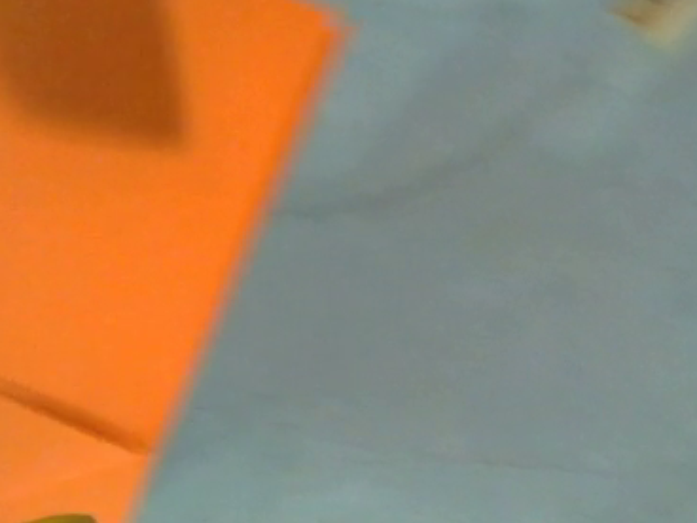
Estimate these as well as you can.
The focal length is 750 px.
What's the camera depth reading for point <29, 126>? Looks like 0.146 m.
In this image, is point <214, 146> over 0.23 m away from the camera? No.
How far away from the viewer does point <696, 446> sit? Looks like 0.251 m.
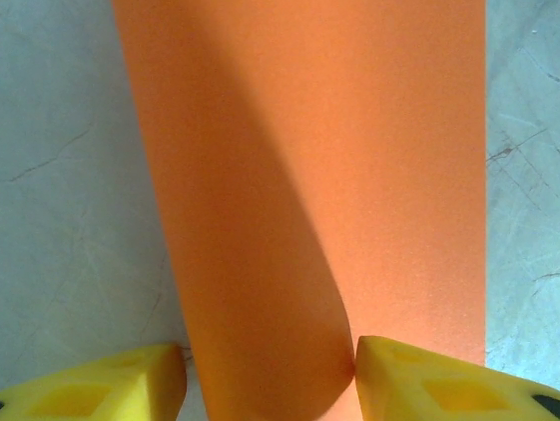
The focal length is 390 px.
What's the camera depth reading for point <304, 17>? Looks like 0.082 m.
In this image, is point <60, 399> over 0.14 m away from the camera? No.
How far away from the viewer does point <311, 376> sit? Looks like 0.097 m.
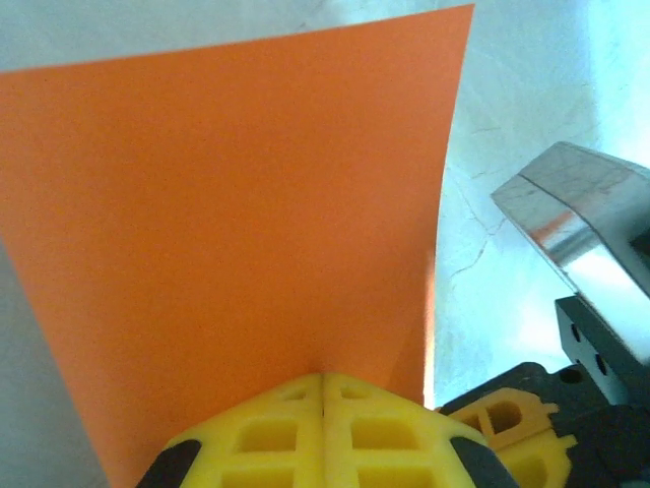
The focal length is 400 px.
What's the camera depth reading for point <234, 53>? Looks like 0.080 m.
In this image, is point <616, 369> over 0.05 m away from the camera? Yes.
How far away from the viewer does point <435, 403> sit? Looks like 0.149 m.
